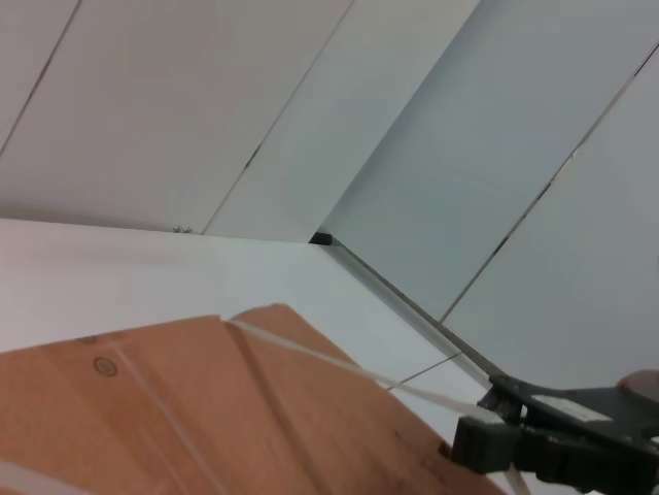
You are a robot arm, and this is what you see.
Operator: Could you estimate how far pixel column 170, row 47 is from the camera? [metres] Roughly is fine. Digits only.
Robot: 0.79
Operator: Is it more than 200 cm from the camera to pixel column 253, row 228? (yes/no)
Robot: No
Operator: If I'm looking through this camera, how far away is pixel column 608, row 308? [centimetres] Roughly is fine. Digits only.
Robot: 119
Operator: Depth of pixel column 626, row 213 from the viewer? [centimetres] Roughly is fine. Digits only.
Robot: 117
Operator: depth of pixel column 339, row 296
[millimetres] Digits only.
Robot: 1248
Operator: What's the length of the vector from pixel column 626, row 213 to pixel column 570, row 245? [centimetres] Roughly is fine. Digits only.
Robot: 11
